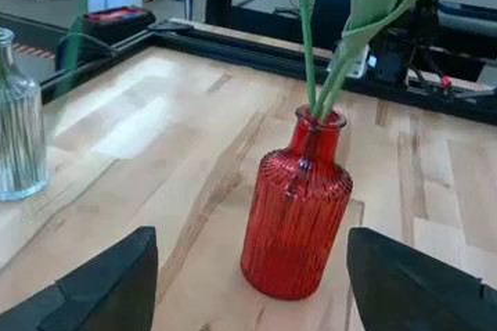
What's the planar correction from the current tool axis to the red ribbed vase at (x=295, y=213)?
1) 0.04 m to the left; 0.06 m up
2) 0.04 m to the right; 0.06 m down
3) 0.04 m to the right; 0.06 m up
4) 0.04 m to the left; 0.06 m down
2)
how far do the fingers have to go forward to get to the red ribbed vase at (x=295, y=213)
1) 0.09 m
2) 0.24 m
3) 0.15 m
3)
